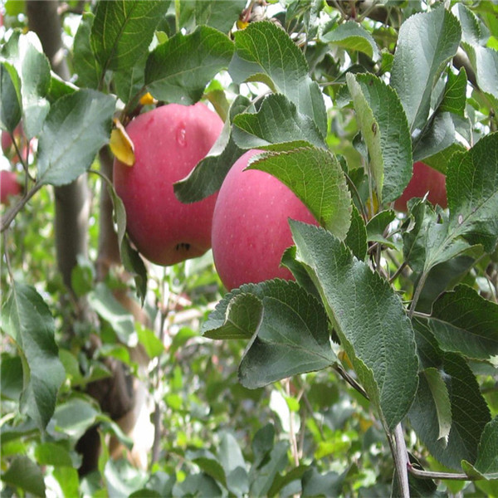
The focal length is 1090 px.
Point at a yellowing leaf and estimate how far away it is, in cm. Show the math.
Location: (122, 144)
Opposite edges: (114, 119), (129, 165)
Size in pixels = sqrt((129 - 114)^2 + (165 - 119)^2) = 48 px
Real size ≈ 2.7 cm
Depth = focal length * real size / size in pixels = 1090 * 2.7 / 48 = 61.3 cm
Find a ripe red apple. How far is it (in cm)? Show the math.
Location: (157, 178)
Opposite edges: (162, 264), (172, 104)
Size in pixels = sqrt((172 - 162)^2 + (264 - 104)^2) = 160 px
Real size ≈ 9.1 cm
Depth = focal length * real size / size in pixels = 1090 * 9.1 / 160 = 62.0 cm
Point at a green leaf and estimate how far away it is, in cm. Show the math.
Location: (363, 320)
Opposite edges: (311, 226), (409, 407)
Size in pixels = sqrt((409 - 311)^2 + (407 - 226)^2) = 206 px
Real size ≈ 7.8 cm
Depth = focal length * real size / size in pixels = 1090 * 7.8 / 206 = 41.3 cm
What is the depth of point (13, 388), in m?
0.72
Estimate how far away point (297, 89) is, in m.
0.49
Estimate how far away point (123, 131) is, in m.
0.62
